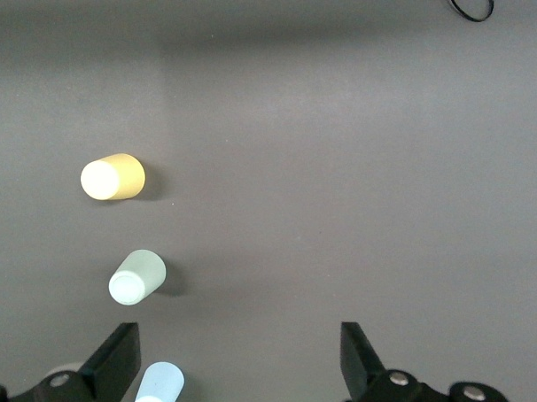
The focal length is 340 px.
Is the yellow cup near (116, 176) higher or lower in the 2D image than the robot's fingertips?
Higher.
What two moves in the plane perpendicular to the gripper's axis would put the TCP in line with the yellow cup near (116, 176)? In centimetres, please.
18.8 cm left / 7.5 cm up.
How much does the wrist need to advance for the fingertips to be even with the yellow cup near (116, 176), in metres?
Approximately 0.345 m.
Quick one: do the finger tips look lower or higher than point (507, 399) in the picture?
Higher.
